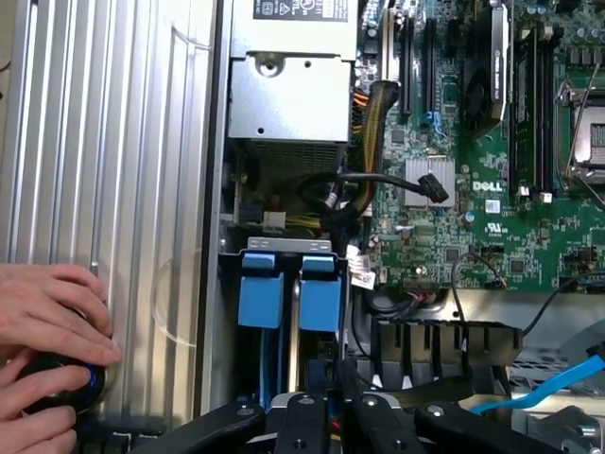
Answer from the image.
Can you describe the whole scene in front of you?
I'm looking down into an opened computer case with a silver power supply, bundled cables, two blue plastic parts and a green Dell circuit board. To the left is a ribbed metal surface, where a pair of hands is holding a dark rounded object. My black gripper shows at the bottom edge.
Between the ribbed metal panel @ (124,189) and the surface at (314,302), which is nearer the lens?
surface at (314,302)
The surface at (314,302) to the point @ (62,363), how far (centimeters)? No need to be exact. Leave out the unit.
25
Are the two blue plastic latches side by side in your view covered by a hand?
No, both blue latches are uncovered.
I want to know how far the surface at (567,200) is from the ribbed metal panel @ (124,189). Measure in centimeters. No need to be exact. Leave out the unit.
42
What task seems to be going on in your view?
It looks like work on the inside of an opened desktop computer, perhaps taking it apart or servicing it.
The point @ (321,294) or the point @ (62,363): which one is farther away from the camera?
point @ (62,363)
